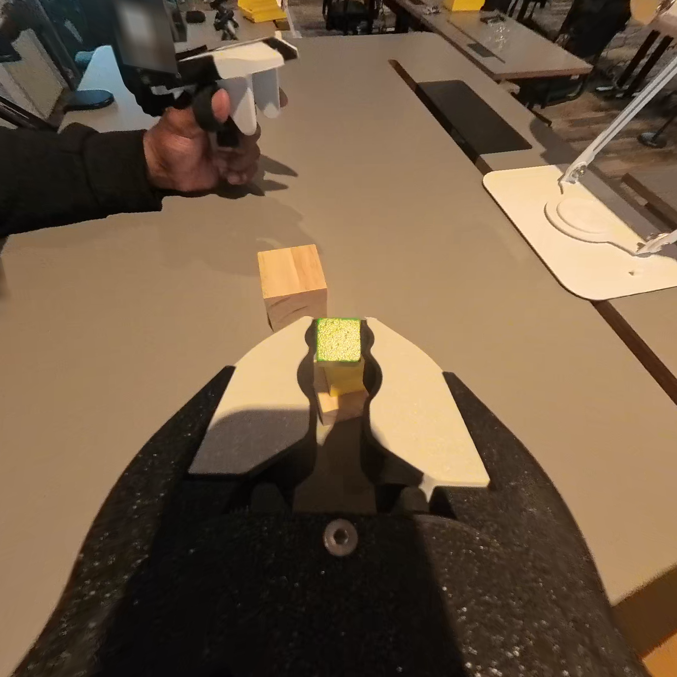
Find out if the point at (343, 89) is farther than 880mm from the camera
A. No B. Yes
A
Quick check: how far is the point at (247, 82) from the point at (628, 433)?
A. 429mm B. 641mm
A
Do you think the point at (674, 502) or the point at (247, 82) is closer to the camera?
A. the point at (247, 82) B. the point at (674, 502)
B
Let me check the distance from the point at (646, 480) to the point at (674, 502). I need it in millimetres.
19mm.
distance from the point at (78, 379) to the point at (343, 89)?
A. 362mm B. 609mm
B
